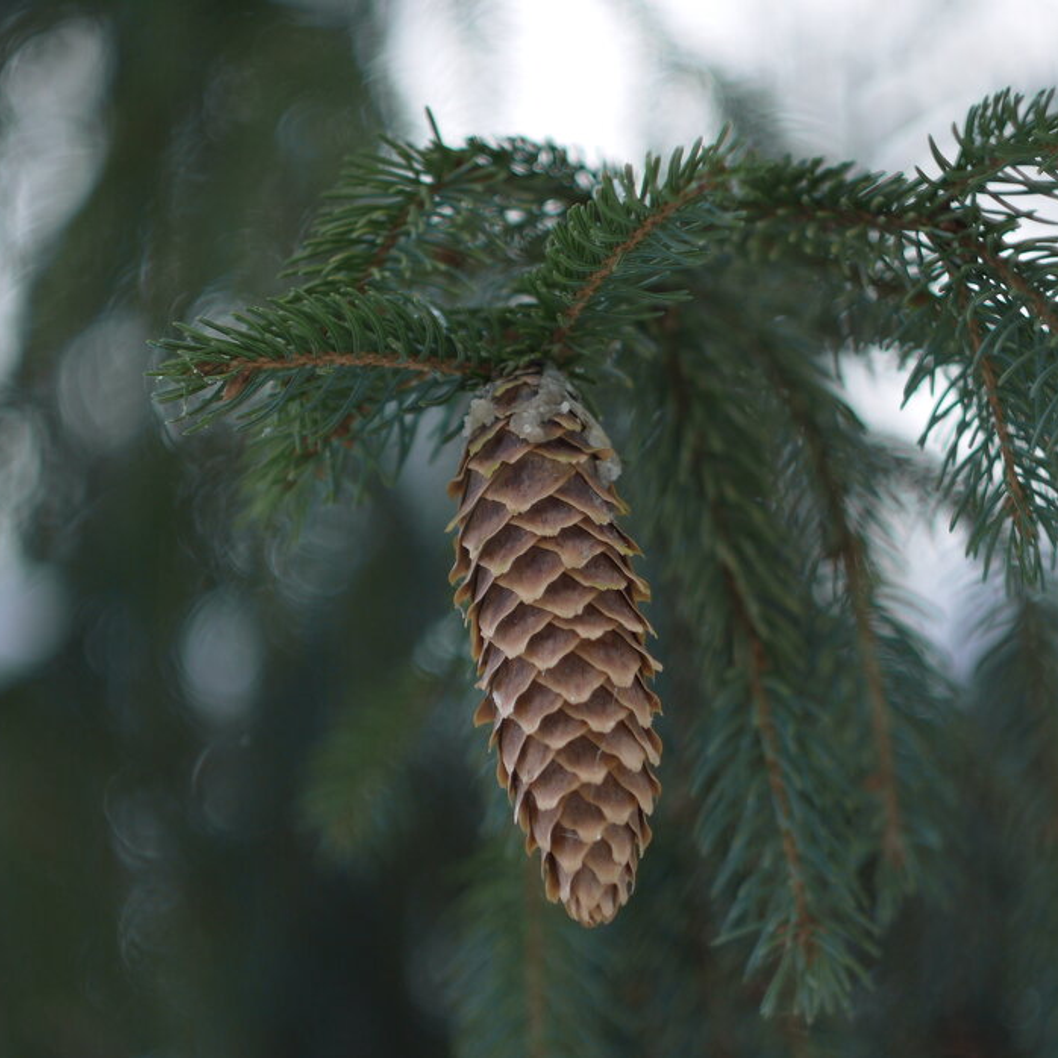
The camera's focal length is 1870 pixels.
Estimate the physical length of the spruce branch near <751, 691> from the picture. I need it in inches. Somewhere around 6.5 in.
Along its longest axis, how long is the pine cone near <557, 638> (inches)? It's about 4.4 in long.
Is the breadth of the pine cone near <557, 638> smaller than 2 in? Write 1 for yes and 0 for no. 1
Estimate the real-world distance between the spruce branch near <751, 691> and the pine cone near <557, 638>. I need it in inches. Roughly 3.5 in.
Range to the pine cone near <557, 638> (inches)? It's about 14.8 in away.
